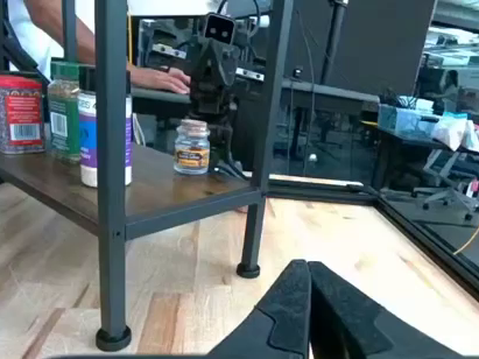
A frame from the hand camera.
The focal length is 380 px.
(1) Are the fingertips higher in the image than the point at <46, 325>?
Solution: Yes.
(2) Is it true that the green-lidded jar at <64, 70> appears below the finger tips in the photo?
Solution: No.
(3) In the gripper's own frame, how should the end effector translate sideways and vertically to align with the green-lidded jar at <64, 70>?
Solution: Left by 24.8 centimetres, then up by 5.6 centimetres.
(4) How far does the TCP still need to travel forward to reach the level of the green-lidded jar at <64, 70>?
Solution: Approximately 35.9 centimetres.
